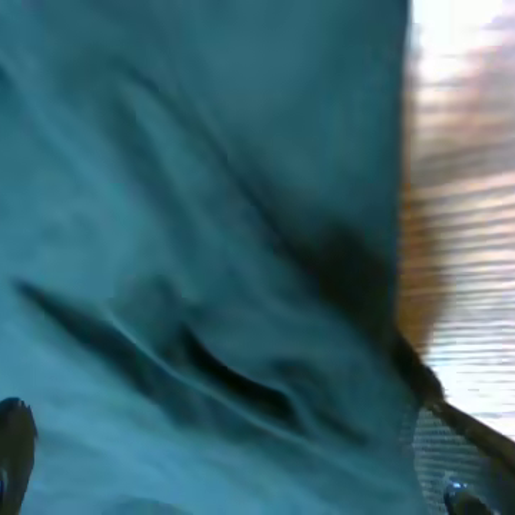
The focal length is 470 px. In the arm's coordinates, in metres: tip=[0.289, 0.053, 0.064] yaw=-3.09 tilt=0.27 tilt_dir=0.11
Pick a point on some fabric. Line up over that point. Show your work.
Fabric: at (86, 178)
Going straight down, the gripper lands at: (278, 276)
Gap right in the picture ≈ -0.068 m
Gap up in the picture ≈ 0.028 m
Picture right, in the arm's axes = (cos(yaw), sin(yaw)) = (cos(-3.09), sin(-3.09)) = (-0.999, -0.052)
Picture up, in the arm's axes = (-sin(yaw), cos(yaw)) = (0.052, -0.999)
Move = gap right × picture right + gap up × picture up = -0.068 × (-0.999, -0.052) + 0.028 × (0.052, -0.999) = (0.069, -0.024) m
New position = tip + move = (0.289, 0.053) + (0.069, -0.024) = (0.358, 0.029) m
Length of the move = √(0.069² + (-0.024)²) = 0.073 m
Lined up before moving (within 0.02 m)? 0.073 ≥ 0.02, so no
